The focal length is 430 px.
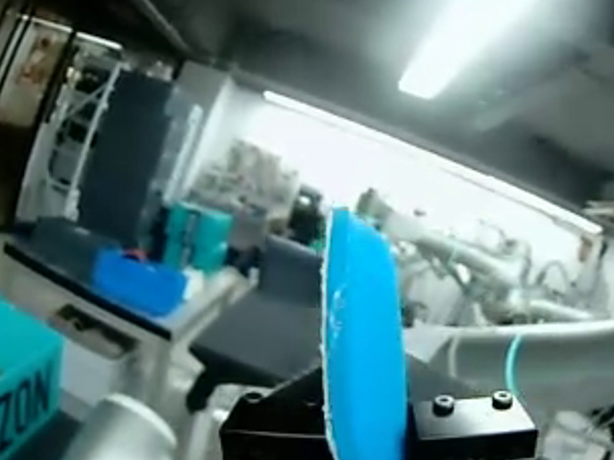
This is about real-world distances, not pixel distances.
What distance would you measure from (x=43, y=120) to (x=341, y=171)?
14.105 ft

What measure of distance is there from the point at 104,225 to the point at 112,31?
4264 mm

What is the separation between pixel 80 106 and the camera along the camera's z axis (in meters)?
3.81

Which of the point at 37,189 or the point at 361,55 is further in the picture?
the point at 361,55

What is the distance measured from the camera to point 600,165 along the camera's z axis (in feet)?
16.07

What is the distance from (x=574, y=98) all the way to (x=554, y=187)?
88.73 inches

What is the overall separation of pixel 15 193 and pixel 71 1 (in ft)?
6.80

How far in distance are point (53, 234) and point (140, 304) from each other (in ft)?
1.60

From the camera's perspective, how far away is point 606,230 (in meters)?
5.85

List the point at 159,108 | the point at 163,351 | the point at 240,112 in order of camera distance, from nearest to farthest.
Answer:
the point at 163,351 < the point at 159,108 < the point at 240,112

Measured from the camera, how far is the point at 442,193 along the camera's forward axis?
20.381ft

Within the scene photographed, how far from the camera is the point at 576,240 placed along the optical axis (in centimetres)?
191.4

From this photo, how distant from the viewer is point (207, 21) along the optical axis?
5.32 m

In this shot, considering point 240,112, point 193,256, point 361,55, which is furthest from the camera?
point 240,112

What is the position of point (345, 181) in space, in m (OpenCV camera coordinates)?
(0.582, -0.738, 6.474)

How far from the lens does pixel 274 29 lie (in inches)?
218.90

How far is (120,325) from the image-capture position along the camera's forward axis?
1.32 meters

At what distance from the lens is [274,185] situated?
262.50 inches

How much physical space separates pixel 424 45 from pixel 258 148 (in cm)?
433.8

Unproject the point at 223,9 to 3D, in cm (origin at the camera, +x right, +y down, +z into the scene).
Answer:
(-128.6, -306.8, 541.7)

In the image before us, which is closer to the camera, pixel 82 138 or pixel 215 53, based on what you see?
pixel 82 138

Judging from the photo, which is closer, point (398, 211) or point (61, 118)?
point (398, 211)

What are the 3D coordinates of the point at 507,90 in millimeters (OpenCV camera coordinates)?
(2163, -1545, 4145)
